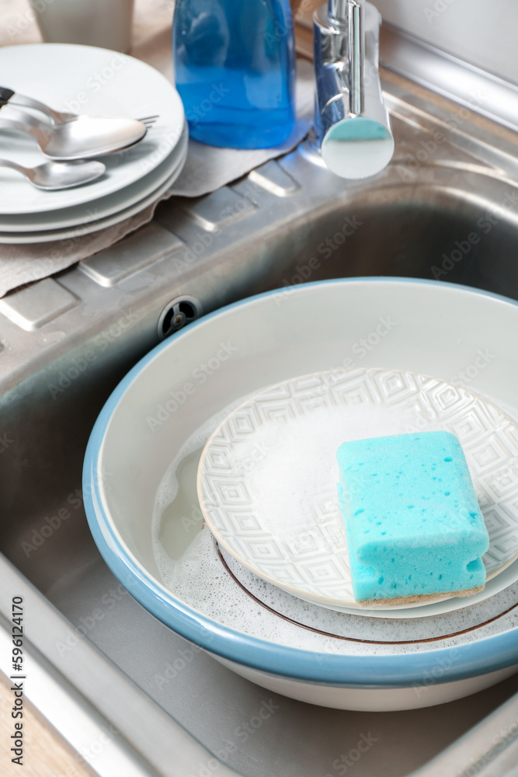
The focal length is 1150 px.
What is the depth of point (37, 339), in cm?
71.7
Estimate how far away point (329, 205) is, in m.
0.833
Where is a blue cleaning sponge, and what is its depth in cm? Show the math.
Location: (411, 517)
Endpoints: (386, 437), (434, 593)
Span in pixels = sqrt((434 - 386)^2 + (593 - 437)^2) = 163 px
Real span: about 8.5 cm
Distance from the camera = focal length * real span / span in pixels = 1150 * 8.5 / 163 = 60.0 cm
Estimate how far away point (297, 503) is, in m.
0.668
